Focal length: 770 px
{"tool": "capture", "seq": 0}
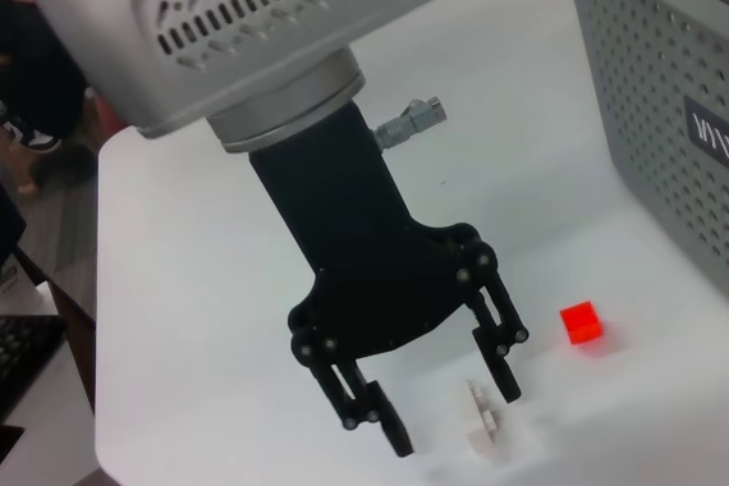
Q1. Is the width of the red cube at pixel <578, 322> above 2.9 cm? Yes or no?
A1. no

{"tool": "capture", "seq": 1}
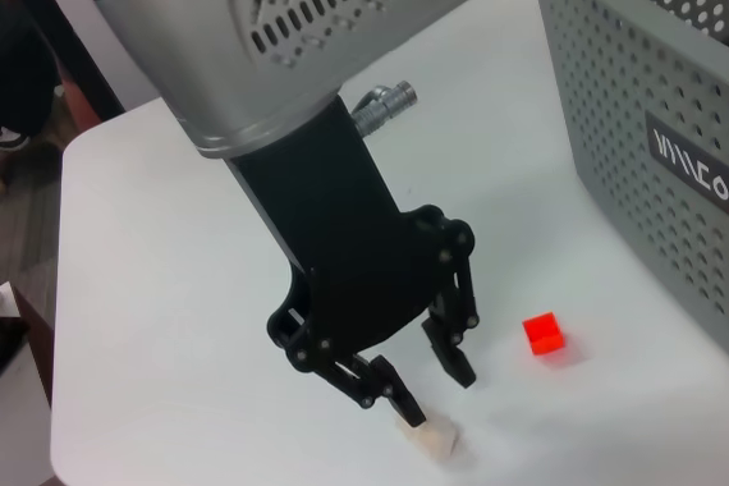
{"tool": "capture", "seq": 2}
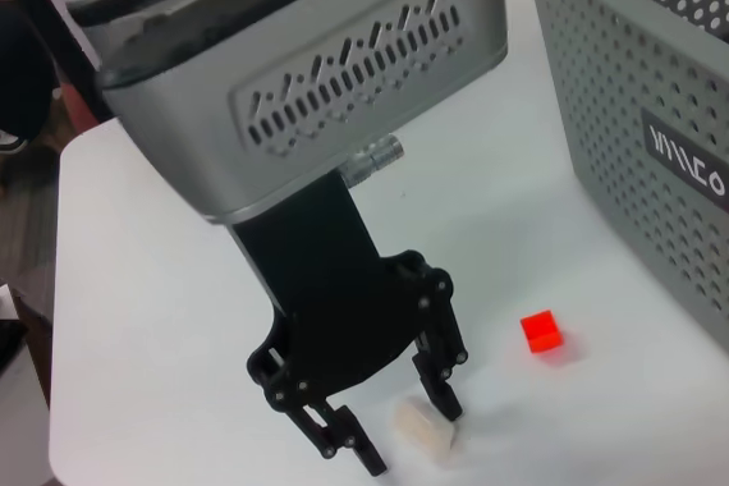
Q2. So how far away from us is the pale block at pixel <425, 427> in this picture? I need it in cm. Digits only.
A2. 37

